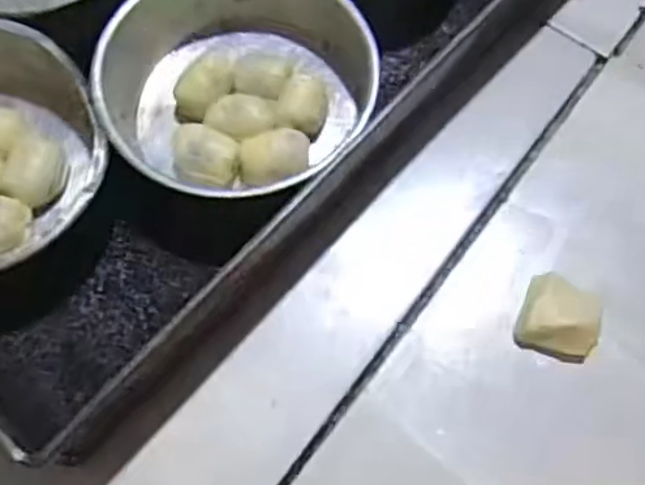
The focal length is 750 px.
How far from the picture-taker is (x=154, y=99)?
482 millimetres

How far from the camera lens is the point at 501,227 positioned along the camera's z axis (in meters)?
0.446

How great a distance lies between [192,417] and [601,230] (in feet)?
0.894

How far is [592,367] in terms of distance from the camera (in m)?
0.408

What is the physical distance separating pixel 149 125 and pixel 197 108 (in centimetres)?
3.4

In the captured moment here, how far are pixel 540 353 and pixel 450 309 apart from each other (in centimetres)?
5.6

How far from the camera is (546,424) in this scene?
0.403 metres

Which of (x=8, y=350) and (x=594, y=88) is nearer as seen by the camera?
(x=8, y=350)

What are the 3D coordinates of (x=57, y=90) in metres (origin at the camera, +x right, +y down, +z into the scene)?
(-0.160, -0.093, 0.473)

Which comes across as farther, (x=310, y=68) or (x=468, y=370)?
(x=310, y=68)

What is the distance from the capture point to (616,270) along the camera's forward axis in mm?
430

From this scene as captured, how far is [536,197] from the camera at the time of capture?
1.474 feet

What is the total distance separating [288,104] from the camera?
0.454 m

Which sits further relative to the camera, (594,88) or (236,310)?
(594,88)

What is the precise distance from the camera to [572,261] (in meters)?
0.433

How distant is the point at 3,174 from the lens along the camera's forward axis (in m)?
0.444

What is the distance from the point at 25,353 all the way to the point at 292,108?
20.3 cm

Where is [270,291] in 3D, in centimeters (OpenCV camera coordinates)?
(-2.9, 2.9, 43.9)

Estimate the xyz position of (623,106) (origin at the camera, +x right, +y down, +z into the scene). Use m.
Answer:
(0.197, -0.089, 0.470)

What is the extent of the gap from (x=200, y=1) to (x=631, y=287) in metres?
0.318

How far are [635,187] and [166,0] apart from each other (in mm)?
310
